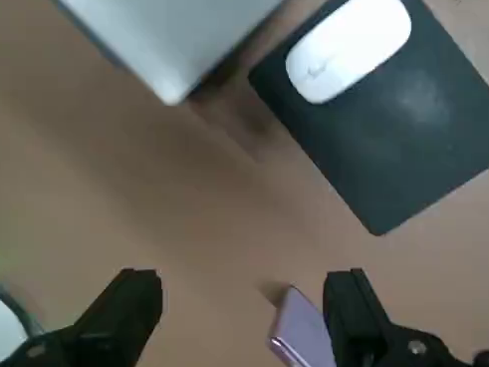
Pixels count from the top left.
[request] How much does the white mouse near (351, 44) measure along its longest side (m)? Round it.
[reply] 0.11
[request] The white mouse near (351, 44) width (m)? Round it.
[reply] 0.06
[request] Give an estimate of the distance between the white mouse near (351, 44) and the purple phone near (304, 352). Answer in m. Round it.
[reply] 0.27
